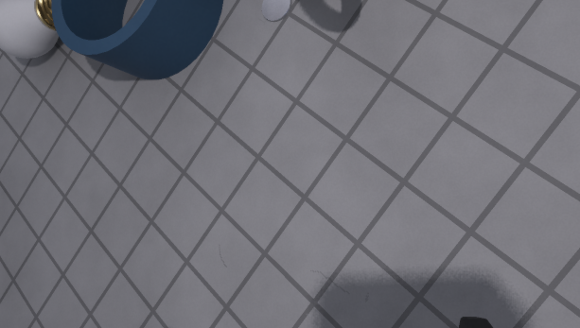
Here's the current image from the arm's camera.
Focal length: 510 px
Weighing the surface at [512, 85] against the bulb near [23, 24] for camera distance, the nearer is the surface at [512, 85].
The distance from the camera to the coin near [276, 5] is 11.1 inches.
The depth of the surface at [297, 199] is 10.2 inches.
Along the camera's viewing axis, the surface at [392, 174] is 9.3 inches out.
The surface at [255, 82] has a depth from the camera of 11.1 inches.
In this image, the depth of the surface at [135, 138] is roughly 12.6 inches.
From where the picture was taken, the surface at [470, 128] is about 8.8 inches away.
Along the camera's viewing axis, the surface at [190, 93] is 12.0 inches out.
